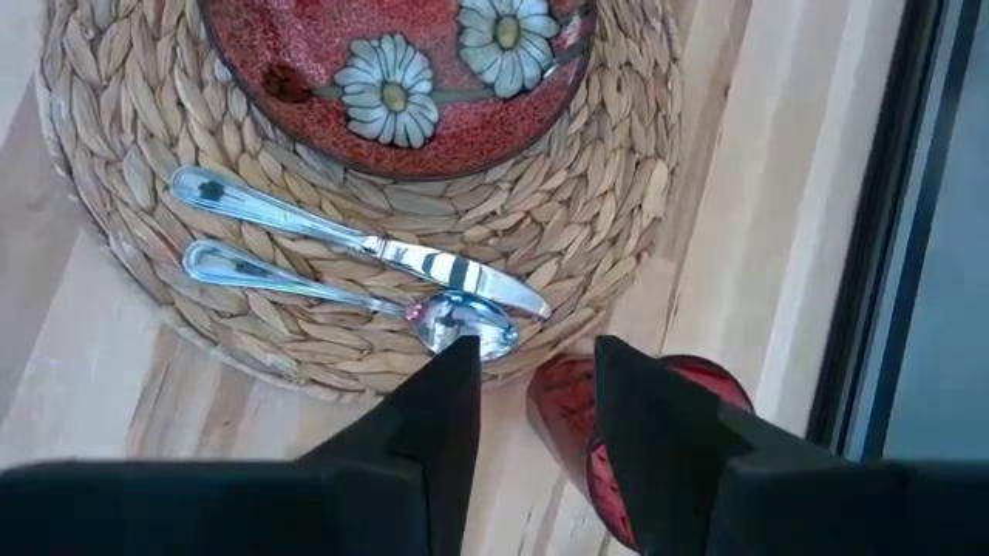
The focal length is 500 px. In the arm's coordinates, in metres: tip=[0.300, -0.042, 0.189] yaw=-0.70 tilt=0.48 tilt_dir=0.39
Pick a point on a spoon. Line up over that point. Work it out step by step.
Spoon: at (455, 315)
Where the gripper would land: (440, 330)
Offset right in the image ≈ 0.007 m
Offset up in the image ≈ 0.009 m
Image right, in the arm's axes = (cos(yaw), sin(yaw)) = (cos(-0.70), sin(-0.70)) = (0.765, -0.644)
Image up, in the arm's axes = (-sin(yaw), cos(yaw)) = (0.644, 0.765)
Move = offset right × image right + offset up × image up = 0.007 × (0.765, -0.644) + 0.009 × (0.644, 0.765) = (0.011, 0.002) m
New position = tip + move = (0.300, -0.042) + (0.011, 0.002) = (0.311, -0.040) m
Distance to move = √(0.011² + 0.002²) = 0.011 m
Lined up already (within 0.02 m)? 0.011 < 0.02, so yes
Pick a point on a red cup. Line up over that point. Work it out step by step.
Red cup: at (561, 386)
Where the gripper would land: (440, 330)
Offset right in the image ≈ 0.064 m
Offset up in the image ≈ -0.030 m
Image right, in the arm's axes = (cos(yaw), sin(yaw)) = (cos(-0.70), sin(-0.70)) = (0.765, -0.644)
Image up, in the arm's axes = (-sin(yaw), cos(yaw)) = (0.644, 0.765)
Move = offset right × image right + offset up × image up = 0.064 × (0.765, -0.644) + (-0.030) × (0.644, 0.765) = (0.030, -0.064) m
New position = tip + move = (0.300, -0.042) + (0.030, -0.064) = (0.330, -0.106) m
Distance to move = √(0.030² + (-0.064)²) = 0.071 m
Lined up already (within 0.02 m)? 0.071 ≥ 0.02, so no
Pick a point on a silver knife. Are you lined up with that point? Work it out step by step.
Silver knife: at (207, 190)
Where the gripper would land: (440, 330)
Offset right in the image ≈ -0.122 m
Offset up in the image ≈ 0.073 m
Image right, in the arm's axes = (cos(yaw), sin(yaw)) = (cos(-0.70), sin(-0.70)) = (0.765, -0.644)
Image up, in the arm's axes = (-sin(yaw), cos(yaw)) = (0.644, 0.765)
Move = offset right × image right + offset up × image up = -0.122 × (0.765, -0.644) + 0.073 × (0.644, 0.765) = (-0.046, 0.134) m
New position = tip + move = (0.300, -0.042) + (-0.046, 0.134) = (0.254, 0.092) m
Distance to move = √((-0.046)² + 0.134²) = 0.142 m
Lined up (within 0.02 m)? 0.142 ≥ 0.02, so no
